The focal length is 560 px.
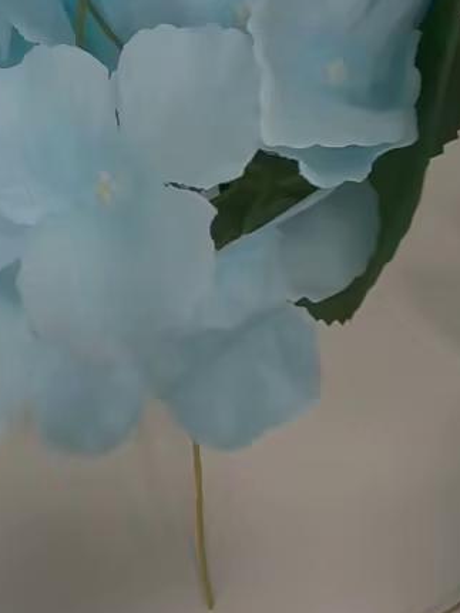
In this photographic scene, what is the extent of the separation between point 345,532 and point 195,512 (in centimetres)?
8.0

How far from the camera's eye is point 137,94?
0.095 meters

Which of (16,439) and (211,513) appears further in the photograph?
(211,513)

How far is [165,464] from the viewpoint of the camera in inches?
9.27

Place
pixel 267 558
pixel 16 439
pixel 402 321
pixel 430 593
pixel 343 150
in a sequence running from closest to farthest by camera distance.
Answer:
1. pixel 343 150
2. pixel 16 439
3. pixel 402 321
4. pixel 267 558
5. pixel 430 593

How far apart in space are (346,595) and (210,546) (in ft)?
0.294

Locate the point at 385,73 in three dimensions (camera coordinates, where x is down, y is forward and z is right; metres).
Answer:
(-0.041, 0.097, 0.027)

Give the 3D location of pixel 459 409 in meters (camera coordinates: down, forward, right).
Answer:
(0.050, 0.267, 0.110)

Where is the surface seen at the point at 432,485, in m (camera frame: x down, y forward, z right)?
(0.090, 0.281, 0.102)

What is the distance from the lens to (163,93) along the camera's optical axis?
0.095 meters

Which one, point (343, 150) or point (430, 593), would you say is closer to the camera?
point (343, 150)

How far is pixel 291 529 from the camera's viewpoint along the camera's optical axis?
266 mm

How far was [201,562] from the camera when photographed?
0.260 meters

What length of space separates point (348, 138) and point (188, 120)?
0.088ft

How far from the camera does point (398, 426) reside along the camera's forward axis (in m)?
0.261

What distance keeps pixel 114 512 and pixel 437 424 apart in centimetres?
15.5

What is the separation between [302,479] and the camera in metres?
0.258

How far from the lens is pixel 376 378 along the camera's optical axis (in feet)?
0.813

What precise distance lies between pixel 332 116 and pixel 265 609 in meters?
0.265

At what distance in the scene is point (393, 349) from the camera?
0.245m

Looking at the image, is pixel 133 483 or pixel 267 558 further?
pixel 267 558

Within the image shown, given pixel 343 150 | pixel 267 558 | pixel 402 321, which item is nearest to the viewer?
pixel 343 150

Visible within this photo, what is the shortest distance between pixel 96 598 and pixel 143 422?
9.3 cm
